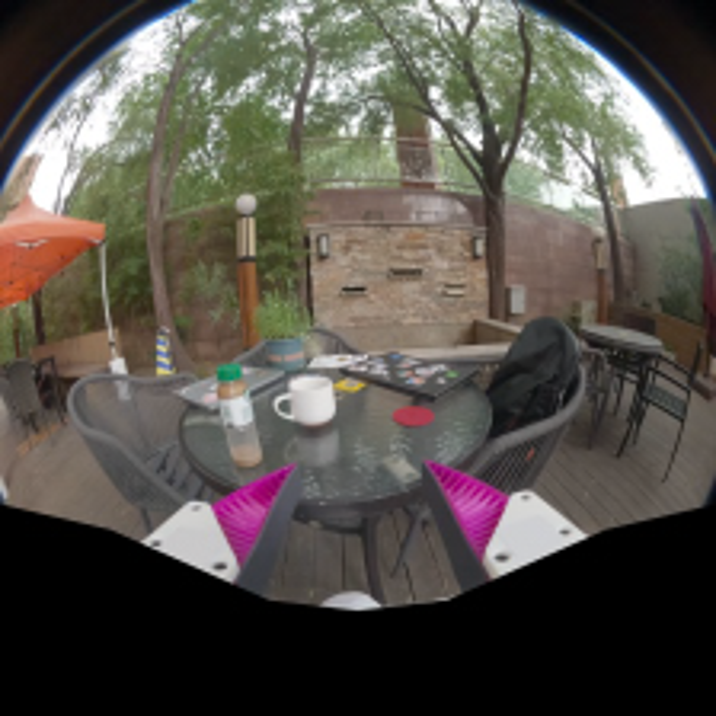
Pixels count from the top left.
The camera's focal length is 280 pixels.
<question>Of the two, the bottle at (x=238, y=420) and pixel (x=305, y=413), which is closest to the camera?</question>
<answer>bottle at (x=238, y=420)</answer>
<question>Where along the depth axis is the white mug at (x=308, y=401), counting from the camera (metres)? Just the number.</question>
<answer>0.535</answer>
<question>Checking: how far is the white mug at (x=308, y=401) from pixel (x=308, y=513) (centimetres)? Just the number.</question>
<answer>23.7</answer>
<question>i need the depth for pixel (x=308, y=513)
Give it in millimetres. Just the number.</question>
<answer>338</answer>
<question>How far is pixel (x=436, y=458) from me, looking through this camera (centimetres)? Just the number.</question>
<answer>42.1</answer>
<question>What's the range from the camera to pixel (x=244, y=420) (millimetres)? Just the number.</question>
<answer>399</answer>
